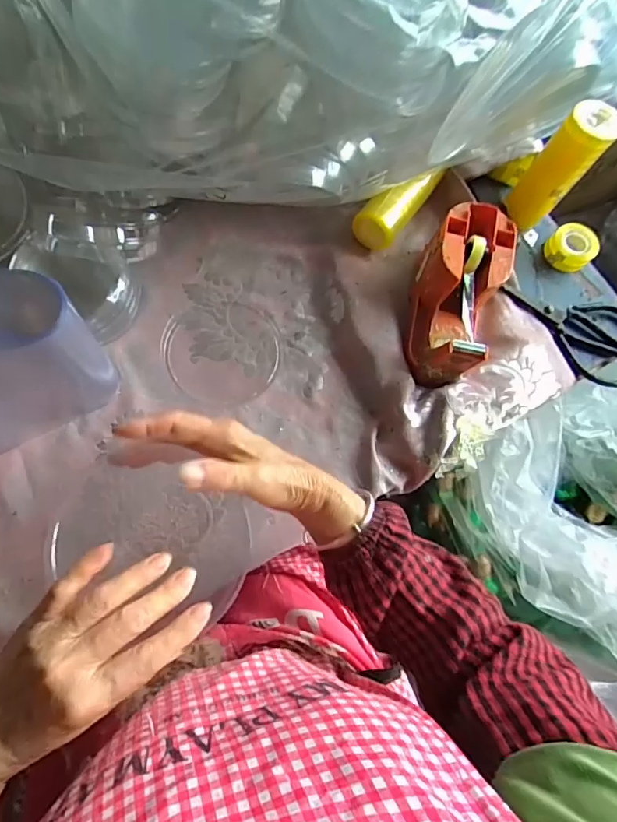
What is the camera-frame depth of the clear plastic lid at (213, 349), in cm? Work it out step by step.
Edge pixels: (161, 355), (280, 355)
Physical span across the line of sight ≈ 12.6 cm
Span in the image = 280 - 161 = 119 px
Focal length ≈ 460 px
Distance from the camera = focal length × physical span / span in the image = 460 × 12.6 / 119 = 48.7 cm
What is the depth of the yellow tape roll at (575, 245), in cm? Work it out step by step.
Edge pixels: (590, 228), (551, 267)
Physical span across the line of sight ≈ 6.4 cm
Span in the image = √((590 - 551)² + (267 - 228)²) = 55 px
Distance from the camera = focal length × physical span / span in the image = 460 × 6.4 / 55 = 53.5 cm
